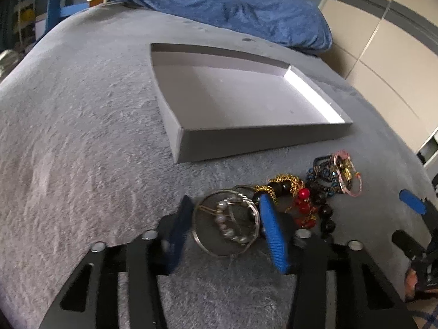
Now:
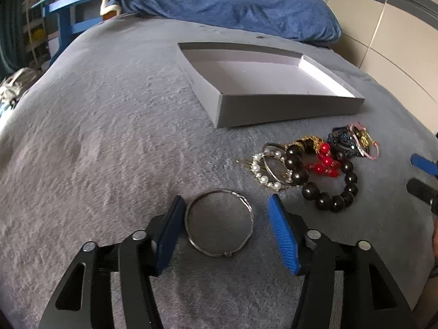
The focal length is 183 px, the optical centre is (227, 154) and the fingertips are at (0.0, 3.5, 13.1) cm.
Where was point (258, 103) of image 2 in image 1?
[227, 136]
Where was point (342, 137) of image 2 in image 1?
[324, 172]
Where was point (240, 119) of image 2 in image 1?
[204, 153]
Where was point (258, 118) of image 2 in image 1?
[227, 151]
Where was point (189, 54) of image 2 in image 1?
[161, 58]
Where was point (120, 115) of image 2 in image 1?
[73, 135]
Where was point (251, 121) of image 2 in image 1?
[218, 155]
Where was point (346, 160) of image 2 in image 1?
[325, 204]
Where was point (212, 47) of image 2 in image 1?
[189, 51]
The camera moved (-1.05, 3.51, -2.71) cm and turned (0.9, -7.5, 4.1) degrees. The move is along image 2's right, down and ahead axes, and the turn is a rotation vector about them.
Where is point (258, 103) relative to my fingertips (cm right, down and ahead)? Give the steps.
Match in image 1: (227, 136)
Lens distortion: small
Without the rotation = (227, 136) rotated by (-0.9, 7.5, -4.1) degrees = (250, 138)
Parallax in y = 138 − 103 = 35 px
Pixels from centre = 138 − 154 = -16 px
Depth = (focal length × move down − pixels from centre × move ahead) / parallax = (183 × 3.51 − (-16) × (-2.71)) / 35 = (642.33 − 43.36) / 35 = 598.97 / 35 = 17.1 cm
Right of the camera ≈ 3.0 cm
Down from the camera ≈ -4.9 cm
Offset = (right, down, depth) − fingertips = (3.0, -4.9, 17.1) − (0.0, 3.5, 13.1) = (3.0, -8.4, 4.0) cm
If I closed now, would that point be between the fingertips? no
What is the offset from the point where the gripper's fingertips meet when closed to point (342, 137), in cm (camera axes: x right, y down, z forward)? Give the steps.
Match in image 1: (324, 172)
Lens distortion: too large to triangulate
Estimated depth ≈ 19.6 cm
Right of the camera ≈ 14.5 cm
Down from the camera ≈ -2.2 cm
Offset = (right, down, depth) − fingertips = (14.5, -2.2, 19.6) − (0.0, 3.5, 13.1) = (14.5, -5.7, 6.5) cm
If I closed now, would that point be between the fingertips? no
